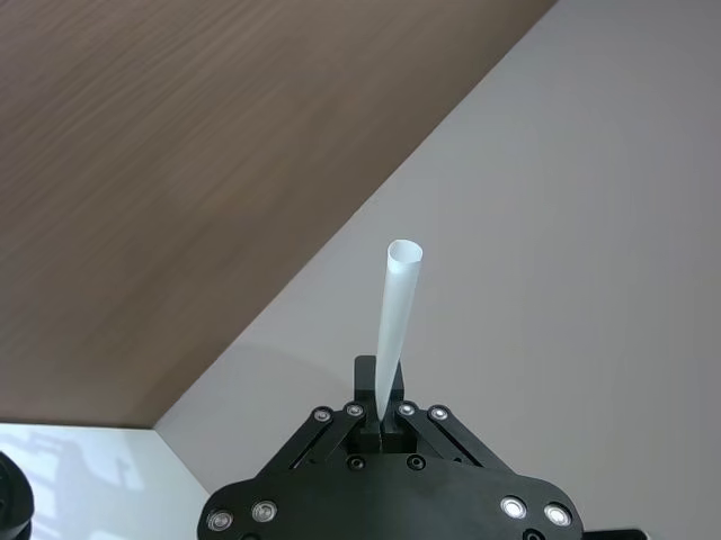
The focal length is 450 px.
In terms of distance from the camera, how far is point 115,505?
0.478 m

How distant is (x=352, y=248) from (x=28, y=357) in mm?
481

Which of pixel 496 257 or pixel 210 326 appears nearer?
pixel 210 326

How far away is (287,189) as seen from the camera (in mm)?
587

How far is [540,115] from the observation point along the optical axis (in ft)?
2.558

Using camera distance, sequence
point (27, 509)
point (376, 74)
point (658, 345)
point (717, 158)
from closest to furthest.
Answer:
point (27, 509), point (376, 74), point (658, 345), point (717, 158)

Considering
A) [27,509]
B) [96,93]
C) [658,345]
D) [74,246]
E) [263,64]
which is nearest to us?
[27,509]

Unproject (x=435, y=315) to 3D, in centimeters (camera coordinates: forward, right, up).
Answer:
(71.1, 12.1, -6.9)

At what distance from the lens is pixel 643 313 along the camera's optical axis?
0.648m

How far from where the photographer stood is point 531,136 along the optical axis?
2.527 ft

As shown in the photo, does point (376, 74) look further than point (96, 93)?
Yes

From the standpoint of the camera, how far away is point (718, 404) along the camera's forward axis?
59.7 centimetres

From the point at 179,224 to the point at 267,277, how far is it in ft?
0.798

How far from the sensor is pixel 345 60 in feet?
1.671

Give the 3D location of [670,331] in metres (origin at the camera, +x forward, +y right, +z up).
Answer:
(0.635, 0.450, -0.085)

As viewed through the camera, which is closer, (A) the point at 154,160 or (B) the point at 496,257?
(A) the point at 154,160

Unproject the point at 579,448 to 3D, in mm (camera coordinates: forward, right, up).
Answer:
(616, 308, -247)

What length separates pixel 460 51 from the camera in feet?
2.333

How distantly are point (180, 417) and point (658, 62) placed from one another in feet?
3.348

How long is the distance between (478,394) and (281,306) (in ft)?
1.150

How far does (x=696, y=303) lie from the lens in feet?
2.100

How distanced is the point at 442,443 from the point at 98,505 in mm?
473

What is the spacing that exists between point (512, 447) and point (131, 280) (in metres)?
0.550
